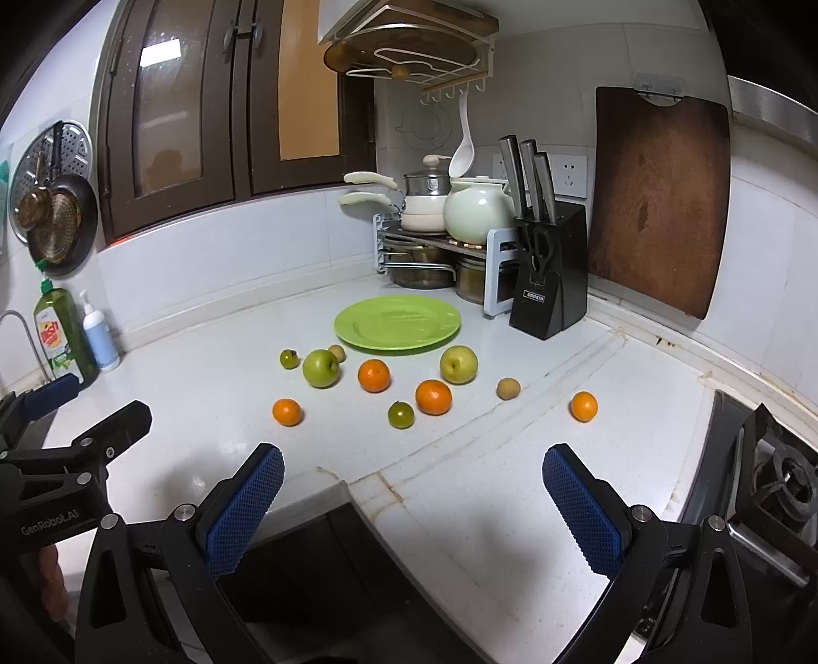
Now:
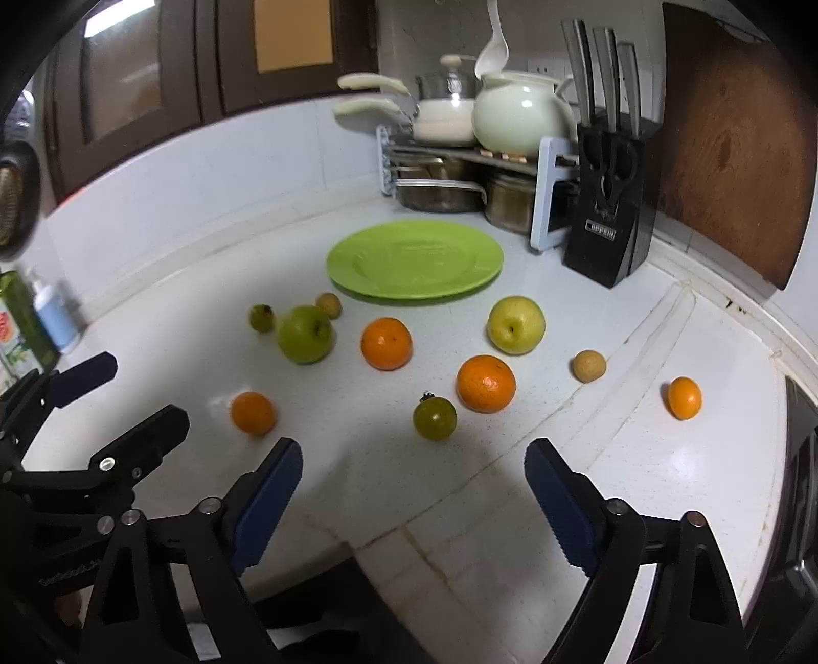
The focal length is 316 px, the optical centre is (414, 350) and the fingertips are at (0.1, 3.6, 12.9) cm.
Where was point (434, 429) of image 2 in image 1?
[399, 420]
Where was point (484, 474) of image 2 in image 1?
[429, 447]
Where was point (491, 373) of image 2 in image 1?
[434, 388]
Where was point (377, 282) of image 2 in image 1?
[370, 338]
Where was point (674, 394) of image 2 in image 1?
[575, 403]
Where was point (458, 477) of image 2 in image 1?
[413, 448]
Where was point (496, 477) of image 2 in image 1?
[436, 448]
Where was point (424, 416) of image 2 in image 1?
[393, 413]
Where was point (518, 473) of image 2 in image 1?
[451, 447]
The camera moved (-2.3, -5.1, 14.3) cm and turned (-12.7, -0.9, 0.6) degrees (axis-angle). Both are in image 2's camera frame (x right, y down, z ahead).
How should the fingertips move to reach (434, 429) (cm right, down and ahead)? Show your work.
Same point in image 1: (399, 420)
Lens distortion: small
Without the rotation = (399, 420) rotated by (12.7, 0.9, -0.6) degrees = (405, 349)
Disparity in y = 349 - 429 = -80 px
Pixels from centre = 349 - 350 = -1 px
Depth = (focal length · move down - pixels from centre · move ahead) / disparity = (316 · (-5.1) - (-1) · 14.3) / (-80) = (-1611.6 - (-14.3)) / (-80) = -1597.3 / (-80) = 20.0 cm
Right of the camera = (x - centre x) · depth / focal length = (434 - 414) · 20.0 / 316 = 1.3 cm
Down from the camera = (y - centre y) · depth / focal length = (429 - 350) · 20.0 / 316 = 5.0 cm
From the fingertips = (right, down, depth) - fingertips = (1.3, 5.0, 20.0) - (0.1, 3.6, 12.9) = (1.2, 1.4, 7.1) cm
Between the fingers? no
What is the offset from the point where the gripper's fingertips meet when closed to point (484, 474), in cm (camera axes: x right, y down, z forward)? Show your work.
Same point in image 1: (429, 447)
Lens distortion: small
Without the rotation = (429, 447) rotated by (12.7, 0.9, -0.6) degrees = (434, 374)
Disparity in y = 374 - 474 = -100 px
Pixels from centre = 374 - 350 = 24 px
Depth = (focal length · move down - pixels from centre · move ahead) / disparity = (316 · (-5.1) - 24 · 14.3) / (-100) = (-1611.6 - 343.2) / (-100) = -1954.8 / (-100) = 19.5 cm
Right of the camera ≈ 4.7 cm
Down from the camera ≈ 8.2 cm
From the fingertips = (right, down, depth) - fingertips = (4.7, 8.2, 19.5) - (0.1, 3.6, 12.9) = (4.6, 4.6, 6.6) cm
Between the fingers? no
